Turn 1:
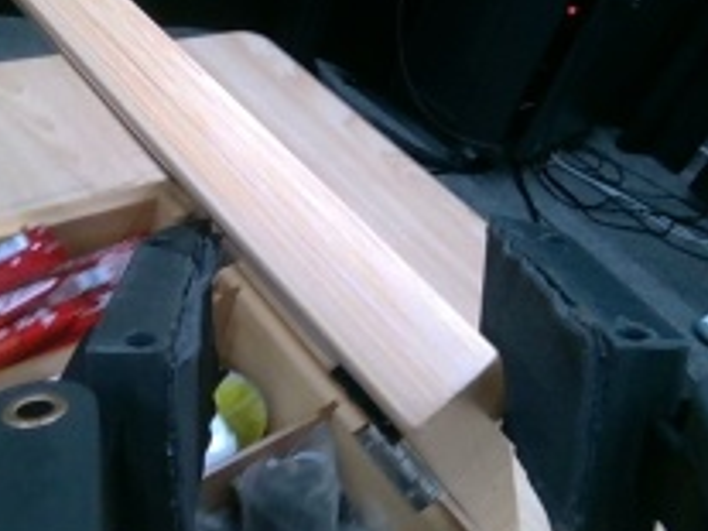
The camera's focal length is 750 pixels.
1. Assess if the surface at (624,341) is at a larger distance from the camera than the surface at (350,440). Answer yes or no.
no
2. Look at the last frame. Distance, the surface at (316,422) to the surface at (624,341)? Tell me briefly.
0.231 meters
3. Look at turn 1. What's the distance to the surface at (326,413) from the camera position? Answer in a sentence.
It's roughly 0.298 meters from the lens.
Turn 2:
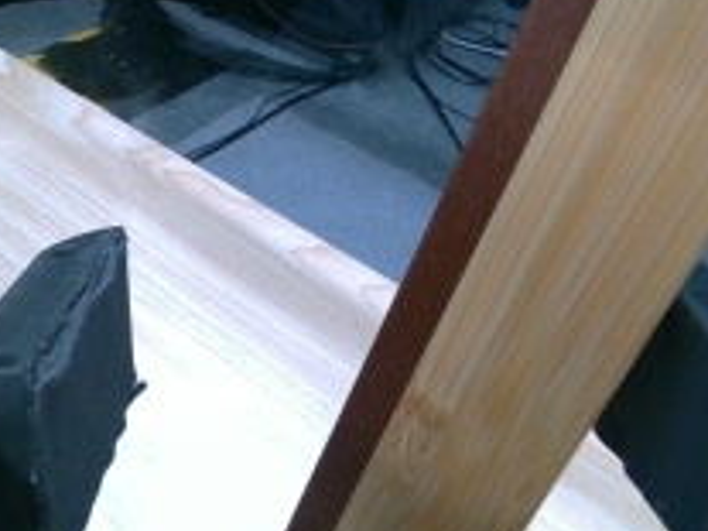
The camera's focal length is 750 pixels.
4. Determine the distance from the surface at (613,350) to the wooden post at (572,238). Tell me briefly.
Around 0.012 meters.
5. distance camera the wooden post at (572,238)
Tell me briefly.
Approximately 0.076 meters.
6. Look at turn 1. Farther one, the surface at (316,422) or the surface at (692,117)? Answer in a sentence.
The surface at (692,117) is more distant.
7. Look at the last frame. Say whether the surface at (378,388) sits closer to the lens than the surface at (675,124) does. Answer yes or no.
no
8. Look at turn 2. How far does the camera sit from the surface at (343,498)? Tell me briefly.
Roughly 0.095 meters.
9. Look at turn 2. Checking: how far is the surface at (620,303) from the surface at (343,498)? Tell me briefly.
Roughly 0.043 meters in a straight line.
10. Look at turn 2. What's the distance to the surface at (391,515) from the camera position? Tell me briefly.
Roughly 0.092 meters.
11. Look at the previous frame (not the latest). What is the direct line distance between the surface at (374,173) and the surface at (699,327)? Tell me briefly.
About 1.331 meters, straight-line.
